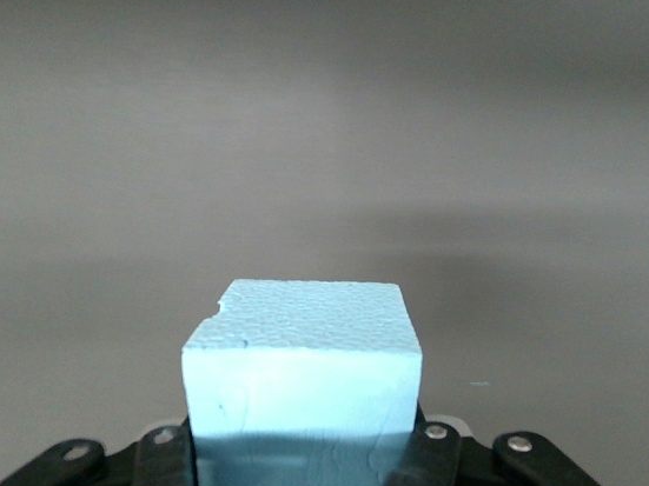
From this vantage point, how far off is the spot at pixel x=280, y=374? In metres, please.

0.104 m.

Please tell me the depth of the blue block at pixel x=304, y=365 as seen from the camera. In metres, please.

0.104 m.

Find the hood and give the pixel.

Not in this picture.

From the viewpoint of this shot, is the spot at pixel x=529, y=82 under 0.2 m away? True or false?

False.

